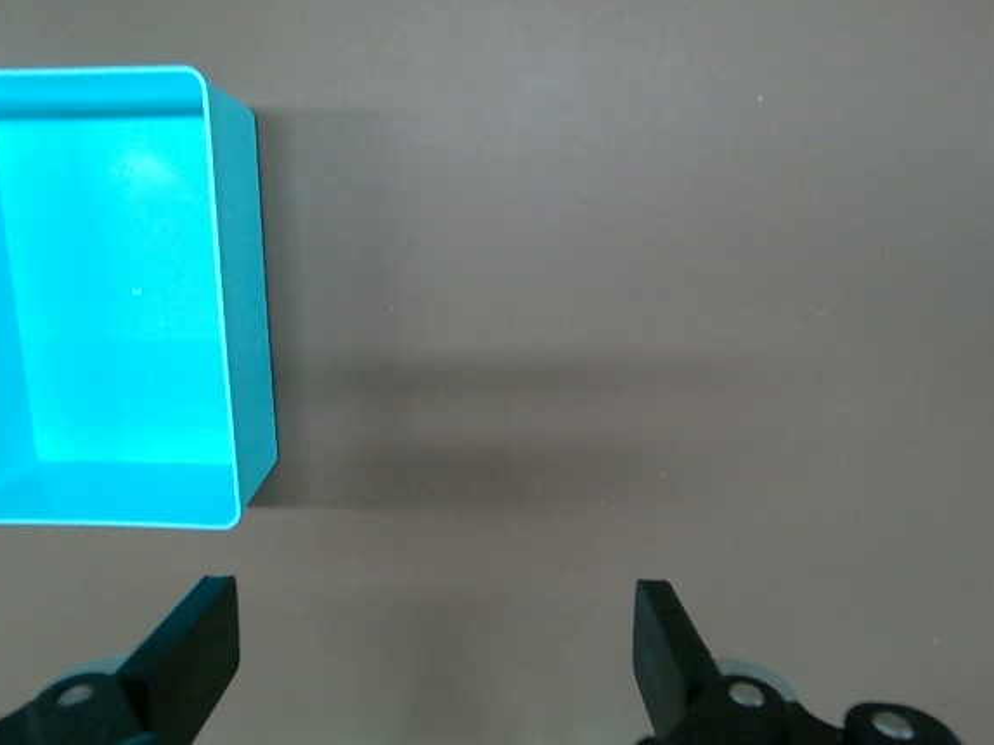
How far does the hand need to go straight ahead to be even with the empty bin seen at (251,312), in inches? 13.9 inches or so.
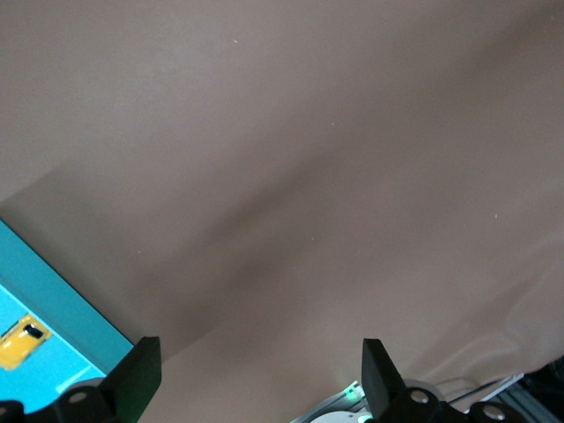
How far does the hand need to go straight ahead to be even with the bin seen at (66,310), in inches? 11.0 inches or so.
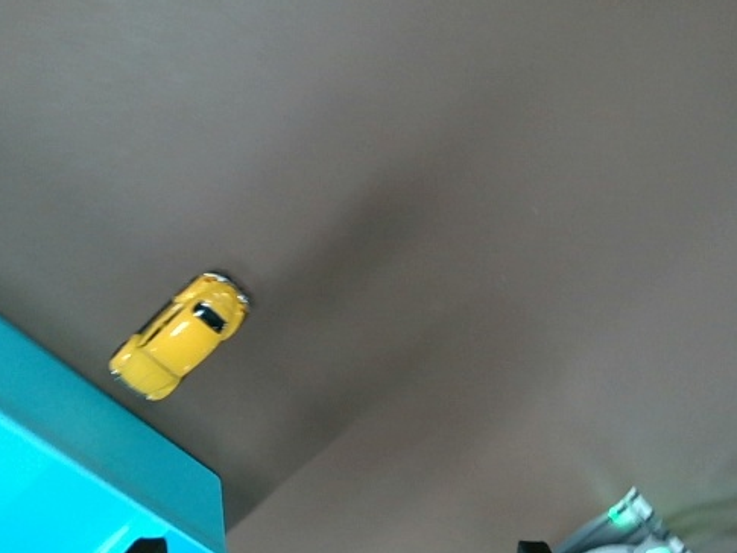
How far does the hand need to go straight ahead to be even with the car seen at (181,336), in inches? 9.8 inches or so.
